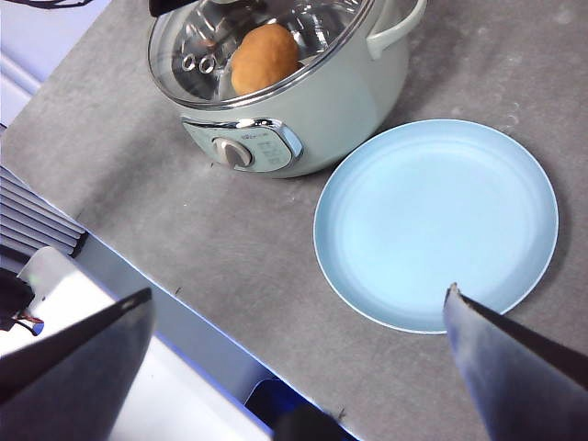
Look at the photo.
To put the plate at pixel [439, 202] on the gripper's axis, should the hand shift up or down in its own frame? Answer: In the tool frame, the vertical direction toward the plate at pixel [439, 202] is down.
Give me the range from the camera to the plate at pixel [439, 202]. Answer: Around 37.8 cm.
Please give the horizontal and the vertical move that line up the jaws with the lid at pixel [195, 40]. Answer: 11.5 cm left and 9.0 cm up to line up with the lid at pixel [195, 40].
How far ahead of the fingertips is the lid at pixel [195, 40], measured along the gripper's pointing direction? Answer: It's 38.0 cm.
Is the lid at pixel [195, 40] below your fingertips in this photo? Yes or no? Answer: No.
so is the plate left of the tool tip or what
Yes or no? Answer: no
